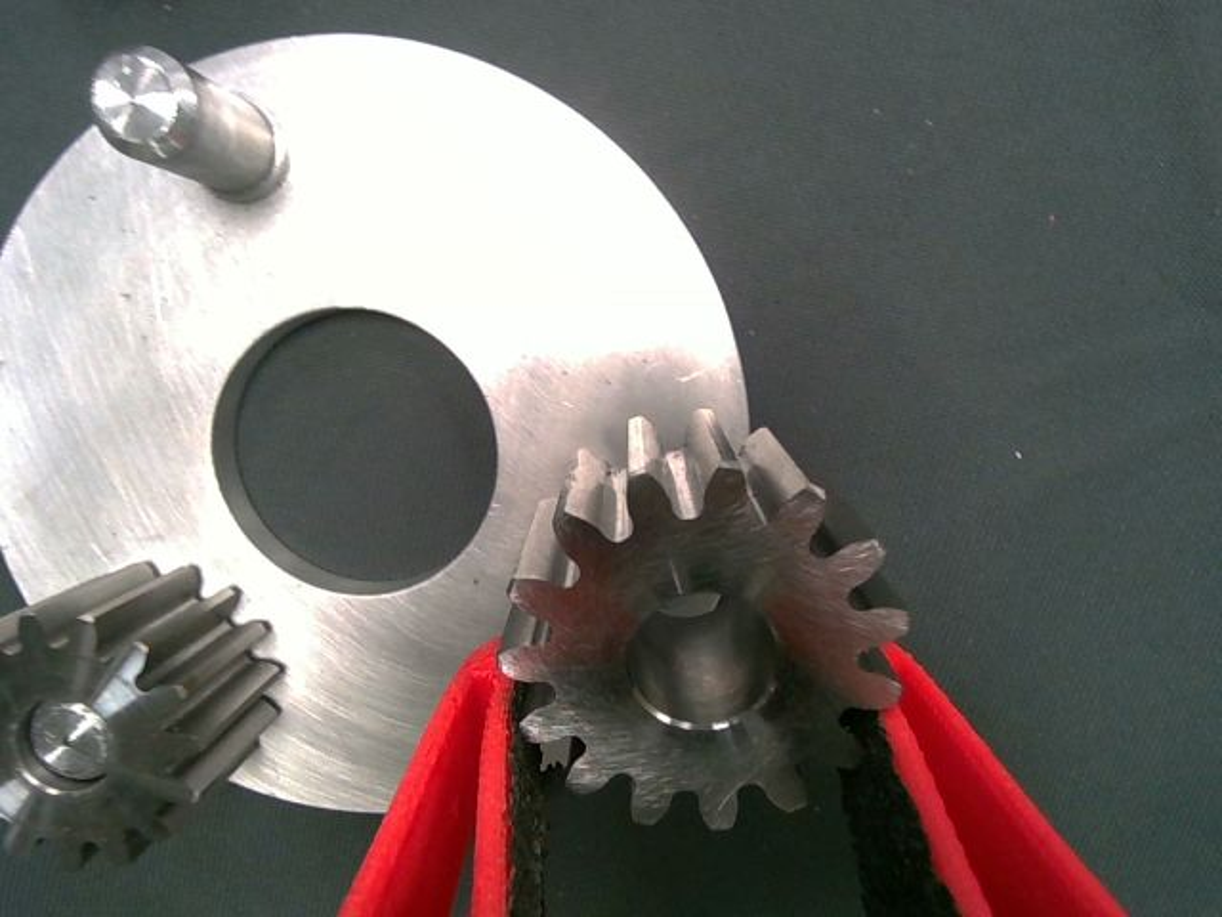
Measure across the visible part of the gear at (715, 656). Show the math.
Real size ≈ 3.8 cm
Edges: (560, 498), (817, 760)
Apparent size = √((817 − 560)² + (760 − 498)²) = 367 px
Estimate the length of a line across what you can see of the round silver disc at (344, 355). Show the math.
Real size ≈ 10.7 cm
Edges: (150, 558), (576, 115)
Apparent size = √((576 − 150)² + (558 − 115)²) = 615 px
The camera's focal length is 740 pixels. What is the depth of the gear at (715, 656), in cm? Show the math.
Depth = focal length × real size / apparent size = 740 × 3.8 / 367 = 7.7 cm
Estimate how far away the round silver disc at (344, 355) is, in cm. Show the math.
Depth = focal length × real size / apparent size = 740 × 10.7 / 615 = 12.9 cm
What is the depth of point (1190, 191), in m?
0.128
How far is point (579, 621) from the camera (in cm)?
7.2
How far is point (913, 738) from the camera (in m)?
0.073
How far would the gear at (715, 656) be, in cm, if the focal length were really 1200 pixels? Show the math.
Depth = focal length × real size / apparent size = 1200 × 3.8 / 367 = 12.4 cm
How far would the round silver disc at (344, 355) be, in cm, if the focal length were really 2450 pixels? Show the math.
Depth = focal length × real size / apparent size = 2450 × 10.7 / 615 = 42.6 cm
